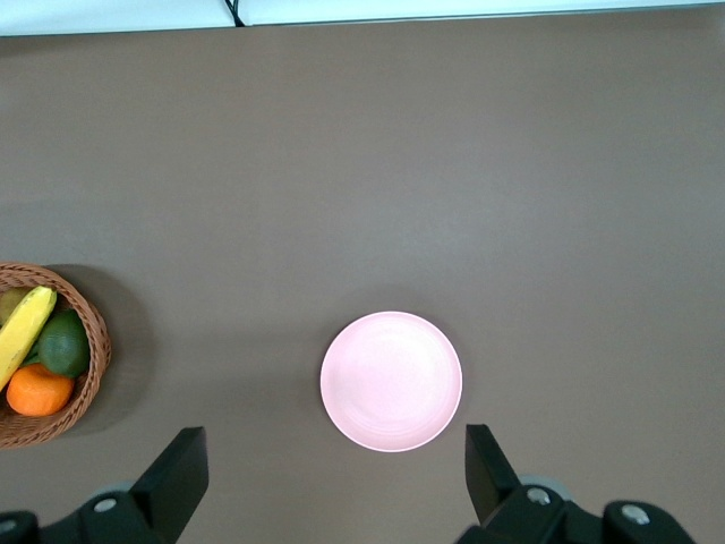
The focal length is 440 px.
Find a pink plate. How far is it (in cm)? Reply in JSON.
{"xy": [391, 382], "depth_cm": 62.6}
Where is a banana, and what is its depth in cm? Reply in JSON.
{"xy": [23, 329], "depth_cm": 55.0}
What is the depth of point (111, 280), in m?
0.635
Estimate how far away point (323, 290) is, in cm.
63.2
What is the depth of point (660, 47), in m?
0.622
